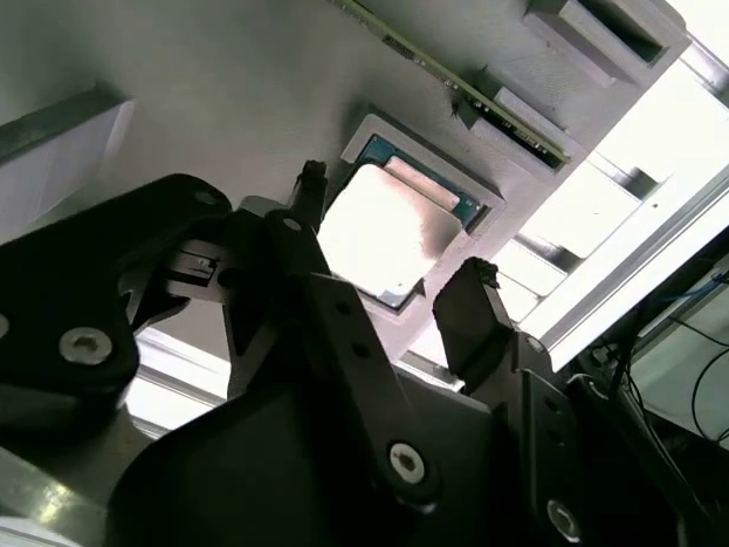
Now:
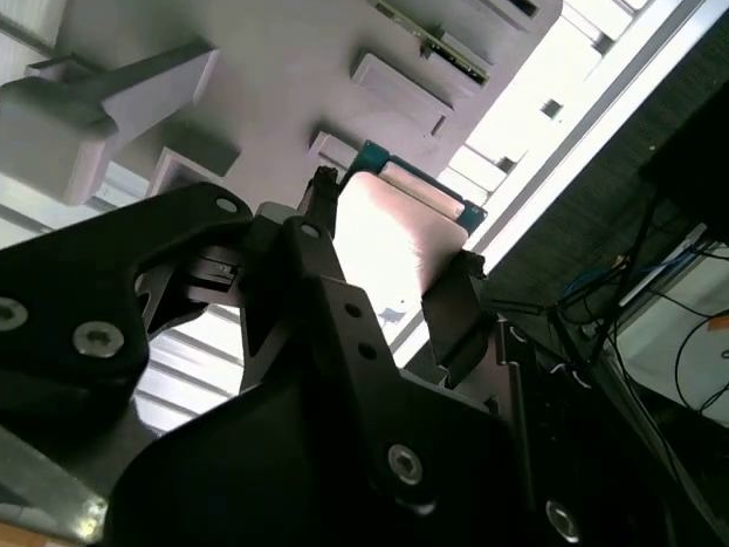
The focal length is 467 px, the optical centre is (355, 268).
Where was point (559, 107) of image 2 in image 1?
[655, 184]
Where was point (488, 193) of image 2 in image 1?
[539, 298]
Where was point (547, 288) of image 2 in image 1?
hidden
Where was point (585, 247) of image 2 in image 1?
hidden
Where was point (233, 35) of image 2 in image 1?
[156, 79]
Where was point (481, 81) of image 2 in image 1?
[555, 163]
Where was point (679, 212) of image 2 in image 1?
hidden
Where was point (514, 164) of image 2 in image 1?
[579, 260]
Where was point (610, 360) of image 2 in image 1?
[626, 395]
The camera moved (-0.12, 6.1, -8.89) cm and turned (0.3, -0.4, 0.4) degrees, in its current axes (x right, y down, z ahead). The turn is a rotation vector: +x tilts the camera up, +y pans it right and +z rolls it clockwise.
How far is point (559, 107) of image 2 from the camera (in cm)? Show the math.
Same point in image 1: (655, 184)
Lens distortion: small
With the camera's turn undone = (655, 184) rotated by (-0.3, 0.4, -0.4) degrees = (659, 184)
Shift in x = 659 − 559 = 100 px
Pixels from centre = 659 − 355 = 304 px
Depth = (focal length × move right − pixels from centre × move ahead) ÷ shift = (467 × (-0.12) − 304 × (-8.89)) ÷ 100 = (-56.04 − (-2702.56)) ÷ 100 = 2646.52 ÷ 100 = 26.5 cm
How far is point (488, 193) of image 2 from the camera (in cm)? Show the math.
Same point in image 1: (539, 298)
Lens distortion: small
With the camera's turn undone = (539, 298) rotated by (-0.3, 0.4, -0.4) degrees = (543, 299)
Shift in y = 299 − 193 = 106 px
Pixels from centre = 299 − 268 = 31 px
Depth = (focal length × move down − pixels from centre × move ahead) ÷ shift = (467 × 6.1 − 31 × (-8.89)) ÷ 106 = (2848.7 − (-275.59)) ÷ 106 = 3124.29 ÷ 106 = 29.5 cm
